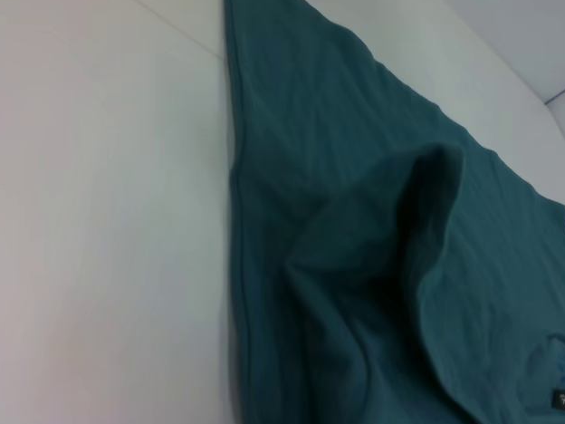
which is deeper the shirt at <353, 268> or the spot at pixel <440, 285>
the spot at pixel <440, 285>
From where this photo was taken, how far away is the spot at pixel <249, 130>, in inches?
about 11.6 inches
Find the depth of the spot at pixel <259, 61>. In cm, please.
about 35.1 centimetres
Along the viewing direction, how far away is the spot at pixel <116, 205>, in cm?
about 21.0 centimetres
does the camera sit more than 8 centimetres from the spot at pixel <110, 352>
yes
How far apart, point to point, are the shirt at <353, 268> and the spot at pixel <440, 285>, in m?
about 0.118 metres
